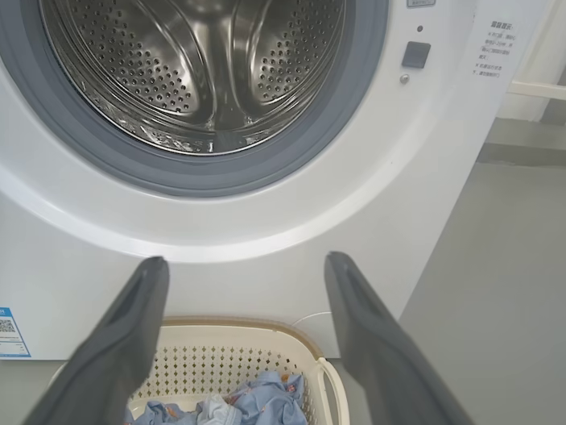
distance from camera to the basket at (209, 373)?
0.525 m
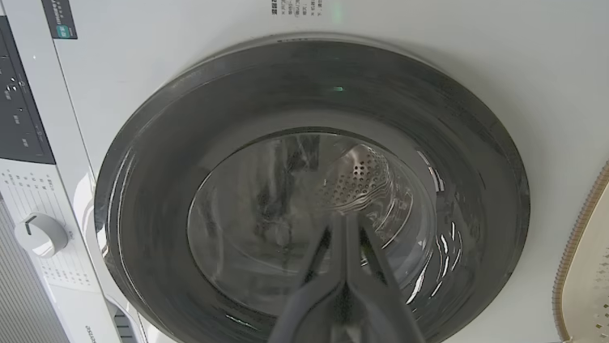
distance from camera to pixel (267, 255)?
0.525 m
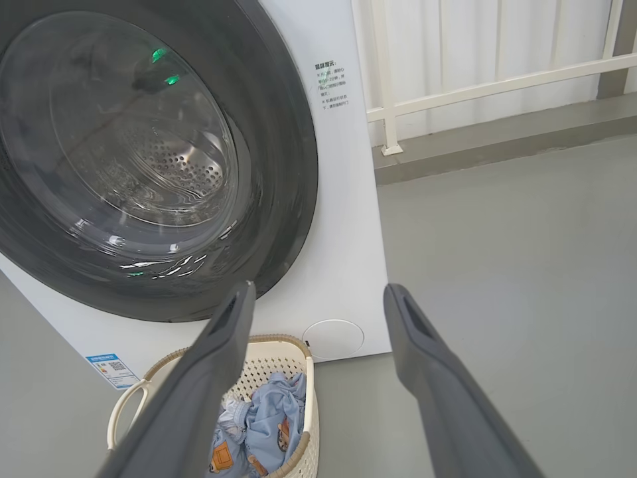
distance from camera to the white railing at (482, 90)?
1.112 m
